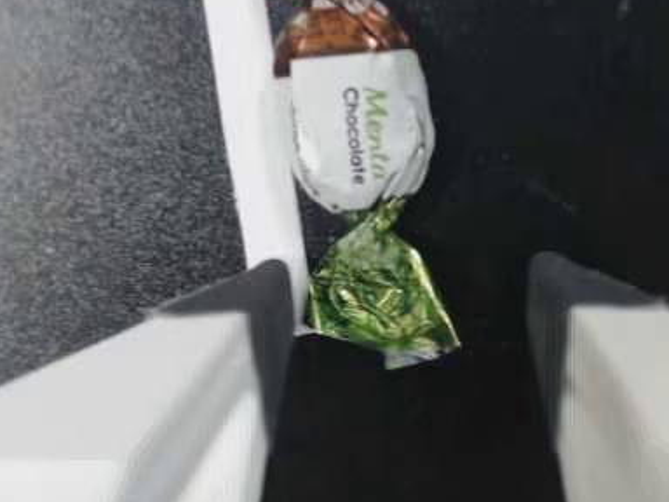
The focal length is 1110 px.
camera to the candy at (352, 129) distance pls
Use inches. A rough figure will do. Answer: 6 inches
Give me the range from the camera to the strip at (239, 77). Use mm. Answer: 158 millimetres
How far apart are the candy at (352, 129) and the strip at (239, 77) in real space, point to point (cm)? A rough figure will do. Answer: 2 centimetres
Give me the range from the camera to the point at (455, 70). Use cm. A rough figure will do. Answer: 15 centimetres
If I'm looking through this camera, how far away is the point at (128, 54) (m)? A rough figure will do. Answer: 0.16 metres
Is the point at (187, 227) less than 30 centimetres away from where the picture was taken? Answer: yes
